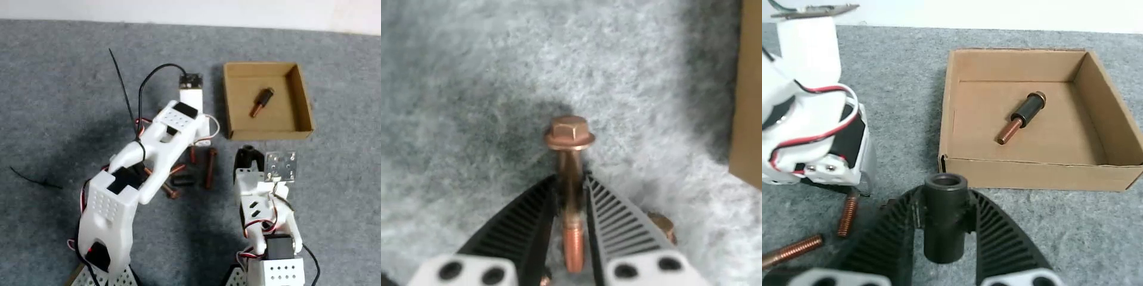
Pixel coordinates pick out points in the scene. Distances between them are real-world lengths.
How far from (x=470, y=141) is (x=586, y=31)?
65mm

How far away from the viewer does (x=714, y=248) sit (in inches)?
5.14

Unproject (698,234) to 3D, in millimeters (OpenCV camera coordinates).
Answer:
(60, 44, 128)

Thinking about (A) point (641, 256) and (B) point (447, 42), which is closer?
(A) point (641, 256)

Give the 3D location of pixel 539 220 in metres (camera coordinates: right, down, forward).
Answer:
(-0.012, 0.028, 0.099)

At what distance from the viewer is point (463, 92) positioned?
109 mm

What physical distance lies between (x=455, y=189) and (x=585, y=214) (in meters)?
0.059

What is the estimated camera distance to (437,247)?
126mm

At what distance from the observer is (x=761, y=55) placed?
0.095 meters

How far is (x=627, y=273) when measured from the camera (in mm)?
74

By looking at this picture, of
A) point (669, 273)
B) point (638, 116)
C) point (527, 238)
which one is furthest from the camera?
point (638, 116)

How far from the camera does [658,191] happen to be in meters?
0.122

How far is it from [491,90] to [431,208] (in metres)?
0.060

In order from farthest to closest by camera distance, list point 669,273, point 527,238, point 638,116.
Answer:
point 638,116
point 527,238
point 669,273

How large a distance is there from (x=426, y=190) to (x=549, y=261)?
65mm

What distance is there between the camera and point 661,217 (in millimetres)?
121

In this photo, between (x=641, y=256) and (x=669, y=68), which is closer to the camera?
(x=641, y=256)

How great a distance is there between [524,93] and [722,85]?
0.082 metres

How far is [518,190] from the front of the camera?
0.394 feet

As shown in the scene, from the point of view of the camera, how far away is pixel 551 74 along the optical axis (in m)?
0.108

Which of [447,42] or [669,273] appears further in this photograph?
[447,42]

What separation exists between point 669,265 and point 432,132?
0.331 feet

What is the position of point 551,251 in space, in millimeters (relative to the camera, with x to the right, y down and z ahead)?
(-10, 52, 129)
